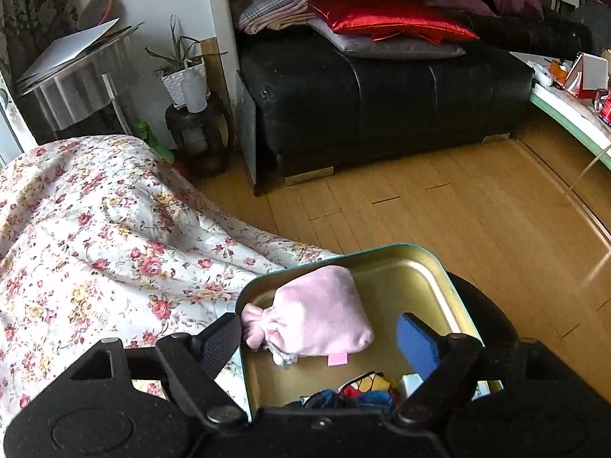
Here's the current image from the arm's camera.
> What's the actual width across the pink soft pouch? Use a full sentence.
The width of the pink soft pouch is 2.6 inches.
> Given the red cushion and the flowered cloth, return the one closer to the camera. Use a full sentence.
Between the red cushion and the flowered cloth, the one that comes first in depth is the flowered cloth.
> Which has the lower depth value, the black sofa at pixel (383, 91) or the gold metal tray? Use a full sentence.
Of the black sofa and the gold metal tray, the shallower in depth is the gold metal tray.
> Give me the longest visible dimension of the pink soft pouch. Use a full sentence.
A ruler laid along the pink soft pouch would read about 4.0 inches.
